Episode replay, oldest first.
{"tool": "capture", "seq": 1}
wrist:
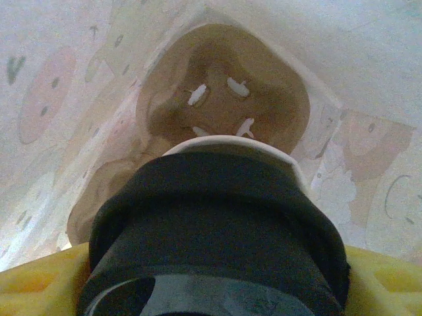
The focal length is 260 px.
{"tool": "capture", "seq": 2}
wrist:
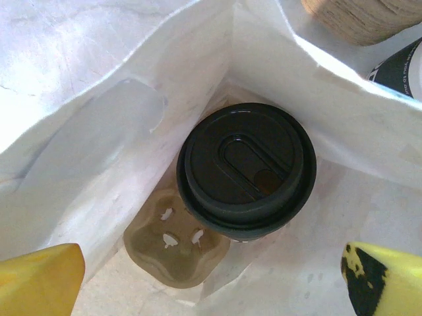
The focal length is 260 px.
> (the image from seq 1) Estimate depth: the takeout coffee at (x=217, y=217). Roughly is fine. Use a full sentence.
The distance from the camera to the takeout coffee at (x=217, y=217) is 7 cm.
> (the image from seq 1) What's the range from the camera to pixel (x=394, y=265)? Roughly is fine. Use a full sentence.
Pixel (x=394, y=265) is at a depth of 7 cm.
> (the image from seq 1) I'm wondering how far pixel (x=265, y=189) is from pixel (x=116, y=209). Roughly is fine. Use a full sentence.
Pixel (x=265, y=189) lies at a distance from pixel (x=116, y=209) of about 4 cm.
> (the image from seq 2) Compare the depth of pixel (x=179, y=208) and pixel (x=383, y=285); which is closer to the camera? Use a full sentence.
Weighing pixel (x=179, y=208) against pixel (x=383, y=285) for camera distance, the nearer is pixel (x=383, y=285).
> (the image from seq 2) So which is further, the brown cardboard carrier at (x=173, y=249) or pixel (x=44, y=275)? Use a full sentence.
Of the brown cardboard carrier at (x=173, y=249) and pixel (x=44, y=275), the one sitting further away is the brown cardboard carrier at (x=173, y=249).
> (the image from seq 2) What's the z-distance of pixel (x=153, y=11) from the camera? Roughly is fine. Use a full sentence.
From the lens, pixel (x=153, y=11) is about 30 cm away.
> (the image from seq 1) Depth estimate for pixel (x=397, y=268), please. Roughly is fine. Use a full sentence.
The range from the camera to pixel (x=397, y=268) is 7 cm.
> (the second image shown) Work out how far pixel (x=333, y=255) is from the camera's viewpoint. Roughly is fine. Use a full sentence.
Pixel (x=333, y=255) is at a depth of 31 cm.
